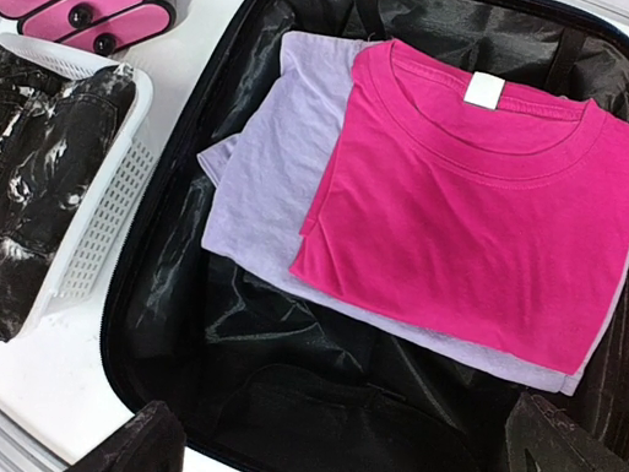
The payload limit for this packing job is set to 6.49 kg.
How far must I translate sideways so my jaws align with the folded pink shirt at pixel [488, 215] (centimeters)? Positive means left.
=> -9.8
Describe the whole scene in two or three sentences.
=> An open black suitcase holds a bright pink shirt folded on top of a lilac garment. To the left is a white basket with dark, distressed clothing in it, and a pink object with black knobs sits in the upper left corner. Dark gripper fingers show at the bottom edge.
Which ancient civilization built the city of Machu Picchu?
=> Machu Picchu was built by the Inca civilization.
Is the gripper going to be short of the folded pink shirt at pixel [488, 215] even after moving 50 centimetres in the direction it points?
=> no
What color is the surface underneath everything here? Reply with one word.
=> White
Current distance from fingertips to the lilac shirt at pixel [267, 178] (centimeters)?
=> 24.6
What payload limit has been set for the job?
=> 6.49 kg
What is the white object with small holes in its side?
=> A plastic basket
